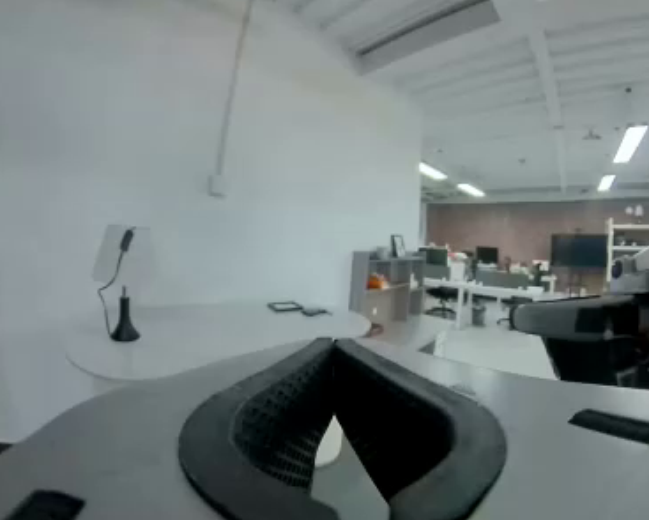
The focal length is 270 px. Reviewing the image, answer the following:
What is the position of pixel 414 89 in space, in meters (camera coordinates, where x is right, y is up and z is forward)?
(0.886, 1.621, 2.163)

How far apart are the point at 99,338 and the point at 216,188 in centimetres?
80.6

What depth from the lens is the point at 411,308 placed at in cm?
252.3

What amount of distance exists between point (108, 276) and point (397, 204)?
6.969 feet

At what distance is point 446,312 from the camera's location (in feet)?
14.958

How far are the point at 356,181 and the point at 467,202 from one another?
13.190 ft

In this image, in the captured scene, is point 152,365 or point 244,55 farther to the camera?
point 244,55

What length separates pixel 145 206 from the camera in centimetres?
102.2

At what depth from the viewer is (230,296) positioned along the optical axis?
4.485 ft

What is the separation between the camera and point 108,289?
38.34 inches

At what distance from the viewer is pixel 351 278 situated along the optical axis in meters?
1.970

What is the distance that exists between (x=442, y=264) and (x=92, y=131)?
4579mm

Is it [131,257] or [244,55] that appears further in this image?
[244,55]

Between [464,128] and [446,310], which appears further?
[446,310]

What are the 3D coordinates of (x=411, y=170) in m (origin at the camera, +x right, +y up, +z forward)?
(0.837, 0.839, 2.383)

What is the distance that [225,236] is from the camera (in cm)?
129.9

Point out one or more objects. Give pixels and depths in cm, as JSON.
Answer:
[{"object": "black stand", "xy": [122, 322], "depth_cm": 77.2}]

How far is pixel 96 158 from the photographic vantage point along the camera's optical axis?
2.773ft
